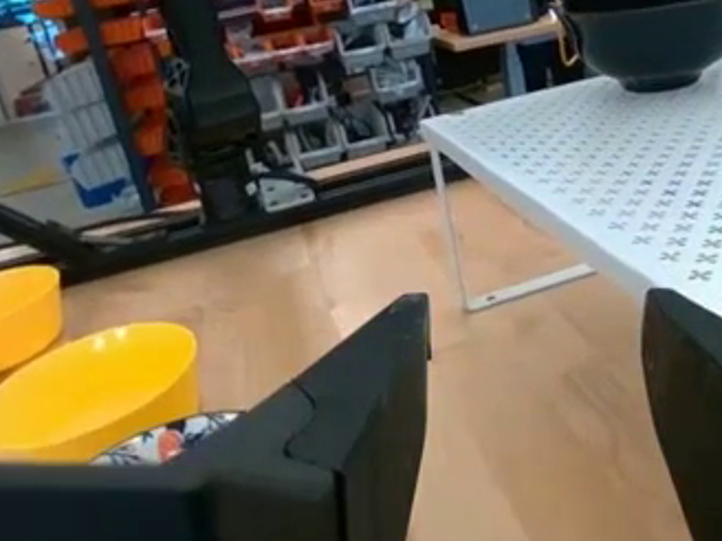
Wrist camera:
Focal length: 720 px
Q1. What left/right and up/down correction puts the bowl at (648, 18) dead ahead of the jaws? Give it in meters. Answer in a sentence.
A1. It needs 0.088 meters right and 0.012 meters up.

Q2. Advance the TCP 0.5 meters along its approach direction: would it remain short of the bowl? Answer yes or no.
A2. no

